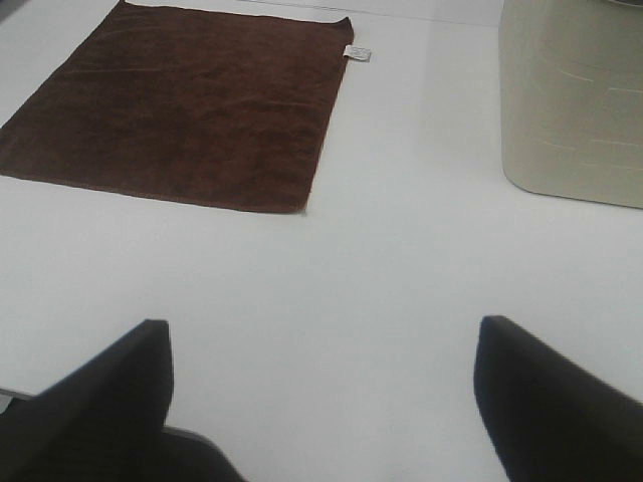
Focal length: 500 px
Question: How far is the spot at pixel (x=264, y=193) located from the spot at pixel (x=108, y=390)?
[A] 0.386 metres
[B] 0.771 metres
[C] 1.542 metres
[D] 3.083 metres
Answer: A

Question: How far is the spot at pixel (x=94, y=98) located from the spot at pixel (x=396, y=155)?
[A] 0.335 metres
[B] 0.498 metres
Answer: A

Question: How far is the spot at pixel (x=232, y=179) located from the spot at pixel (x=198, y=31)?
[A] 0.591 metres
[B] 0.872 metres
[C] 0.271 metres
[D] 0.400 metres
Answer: C

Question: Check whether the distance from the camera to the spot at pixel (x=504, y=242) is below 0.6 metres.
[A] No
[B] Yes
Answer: B

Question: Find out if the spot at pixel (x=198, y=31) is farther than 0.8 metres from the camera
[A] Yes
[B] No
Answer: B

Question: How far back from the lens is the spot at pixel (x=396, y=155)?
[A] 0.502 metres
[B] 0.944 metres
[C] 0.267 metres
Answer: A

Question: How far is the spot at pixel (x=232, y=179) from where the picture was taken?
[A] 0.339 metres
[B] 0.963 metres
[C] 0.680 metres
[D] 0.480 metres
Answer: D

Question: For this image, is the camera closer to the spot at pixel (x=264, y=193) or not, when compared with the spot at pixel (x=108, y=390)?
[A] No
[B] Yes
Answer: A

